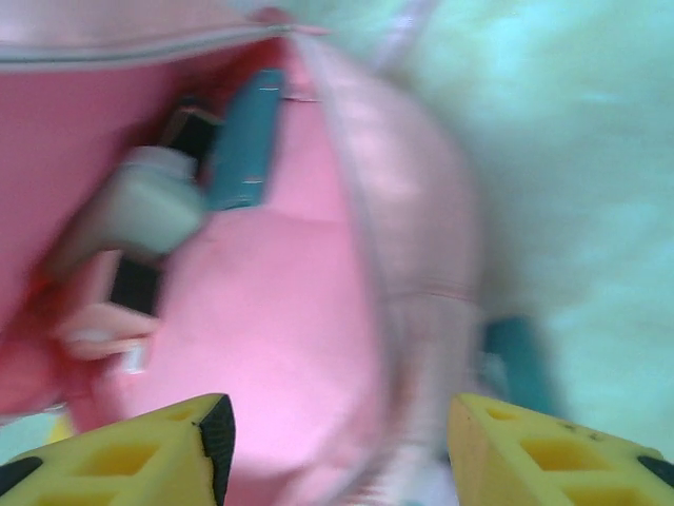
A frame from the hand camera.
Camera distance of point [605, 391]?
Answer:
17.6cm
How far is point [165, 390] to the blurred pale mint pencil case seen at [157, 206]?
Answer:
14.0cm
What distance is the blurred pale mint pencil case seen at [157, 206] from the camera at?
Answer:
31.9cm
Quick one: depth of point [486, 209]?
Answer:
23.4cm
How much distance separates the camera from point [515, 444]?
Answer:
6.8cm
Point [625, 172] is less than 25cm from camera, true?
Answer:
Yep
